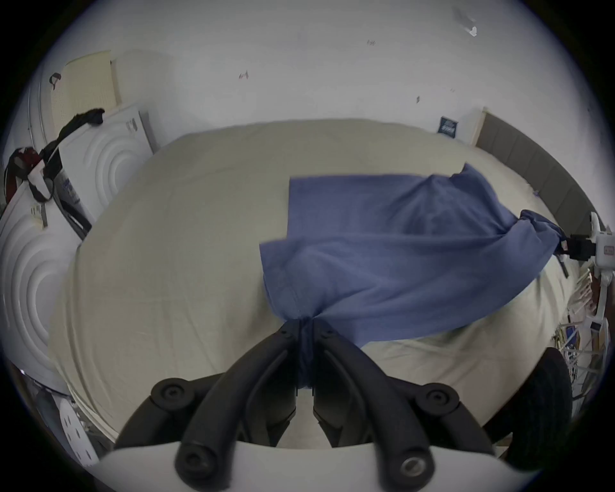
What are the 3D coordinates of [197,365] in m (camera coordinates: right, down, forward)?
(-0.129, 0.139, 0.157)

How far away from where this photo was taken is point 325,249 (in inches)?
8.24

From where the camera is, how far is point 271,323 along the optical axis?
19.0 cm

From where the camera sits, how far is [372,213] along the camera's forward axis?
278 mm

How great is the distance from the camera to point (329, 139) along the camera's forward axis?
1.700ft

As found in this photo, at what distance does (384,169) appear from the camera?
0.395 metres

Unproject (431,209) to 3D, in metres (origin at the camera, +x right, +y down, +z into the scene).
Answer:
(0.225, -0.067, 0.276)

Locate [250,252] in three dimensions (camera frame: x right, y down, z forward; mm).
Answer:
(-80, 9, 248)

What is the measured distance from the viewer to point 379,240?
228 millimetres

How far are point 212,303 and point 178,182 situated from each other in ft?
1.238

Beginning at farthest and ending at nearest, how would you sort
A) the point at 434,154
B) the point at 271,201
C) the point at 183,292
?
the point at 434,154 → the point at 271,201 → the point at 183,292

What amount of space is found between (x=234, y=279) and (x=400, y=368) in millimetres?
230

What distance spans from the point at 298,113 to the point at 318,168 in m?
0.674

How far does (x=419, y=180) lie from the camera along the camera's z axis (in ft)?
1.102

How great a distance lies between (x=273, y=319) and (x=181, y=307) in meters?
0.130

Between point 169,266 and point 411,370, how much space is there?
363mm

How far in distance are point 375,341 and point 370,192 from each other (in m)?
0.249

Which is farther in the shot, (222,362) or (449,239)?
(449,239)

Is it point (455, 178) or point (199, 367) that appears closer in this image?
point (199, 367)

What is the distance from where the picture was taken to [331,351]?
0.074 metres

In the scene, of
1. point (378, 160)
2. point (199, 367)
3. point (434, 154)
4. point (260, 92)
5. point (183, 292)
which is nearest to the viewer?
point (199, 367)

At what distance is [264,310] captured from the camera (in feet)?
0.656

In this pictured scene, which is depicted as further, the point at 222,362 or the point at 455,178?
the point at 455,178
